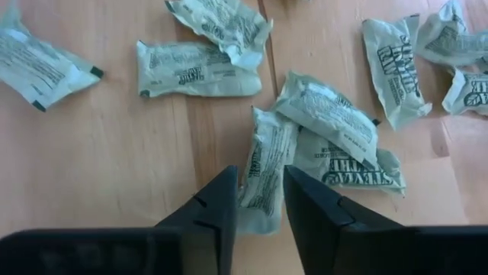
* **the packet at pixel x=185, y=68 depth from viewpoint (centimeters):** 11.4
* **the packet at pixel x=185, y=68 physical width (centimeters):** 2.5
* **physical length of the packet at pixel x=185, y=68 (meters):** 0.047
